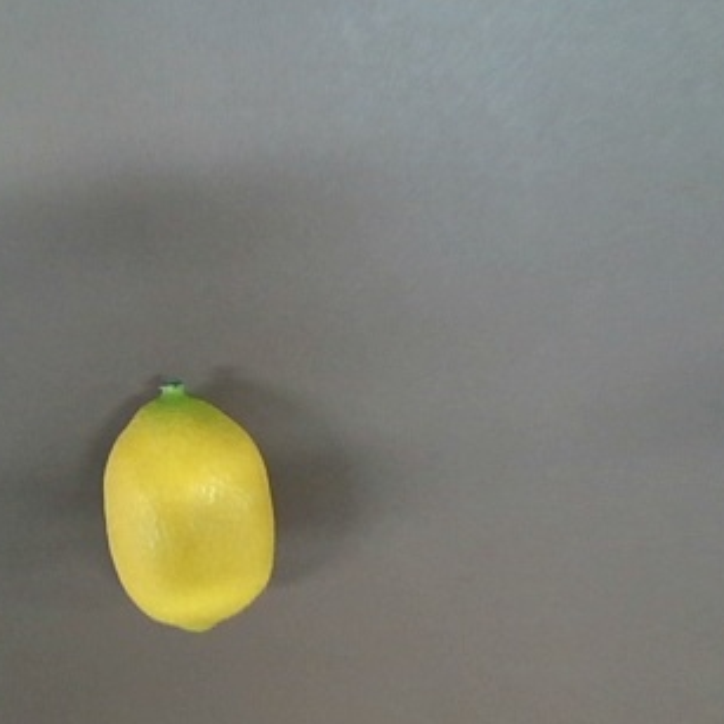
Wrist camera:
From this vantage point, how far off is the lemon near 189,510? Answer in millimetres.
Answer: About 314 mm
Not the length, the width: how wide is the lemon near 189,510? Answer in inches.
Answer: About 2.4 in
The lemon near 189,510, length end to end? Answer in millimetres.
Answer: About 85 mm
